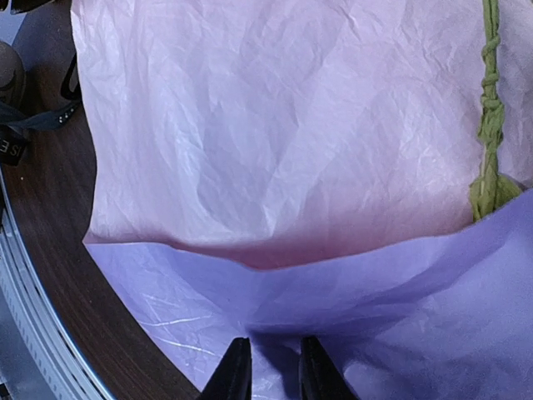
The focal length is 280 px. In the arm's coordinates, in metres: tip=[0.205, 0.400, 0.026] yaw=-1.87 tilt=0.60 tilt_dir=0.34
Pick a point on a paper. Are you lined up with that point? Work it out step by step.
Paper: pixel (250, 125)
Spot straight below the gripper: (283, 340)
Error right in the image ~ -0.011 m
Error up in the image ~ 0.084 m
Image right, in the arm's axes = (cos(yaw), sin(yaw)) = (cos(-1.87), sin(-1.87)) = (-0.295, -0.956)
Image up, in the arm's axes = (-sin(yaw), cos(yaw)) = (0.956, -0.295)
Move = error right * image right + error up * image up = -0.011 * (-0.295, -0.956) + 0.084 * (0.956, -0.295) = (0.084, -0.014) m
Goal = tip + move = (0.205, 0.400) + (0.084, -0.014) = (0.289, 0.386) m
Distance to move = sqrt(0.084**2 + (-0.014)**2) = 0.085 m
Lined up (within 0.02 m)? 0.085 >= 0.02, so no
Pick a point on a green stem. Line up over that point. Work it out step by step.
Green stem: pixel (490, 125)
Spot straight below the gripper: (283, 340)
Error right in the image ~ 0.077 m
Error up in the image ~ 0.076 m
Image right, in the arm's axes = (cos(yaw), sin(yaw)) = (cos(-1.87), sin(-1.87)) = (-0.295, -0.956)
Image up, in the arm's axes = (-sin(yaw), cos(yaw)) = (0.956, -0.295)
Move = error right * image right + error up * image up = 0.077 * (-0.295, -0.956) + 0.076 * (0.956, -0.295) = (0.050, -0.096) m
Goal = tip + move = (0.205, 0.400) + (0.050, -0.096) = (0.255, 0.304) m
Distance to move = sqrt(0.050**2 + (-0.096)**2) = 0.108 m
Lined up to begin with (within 0.02 m)? 0.108 >= 0.02, so no
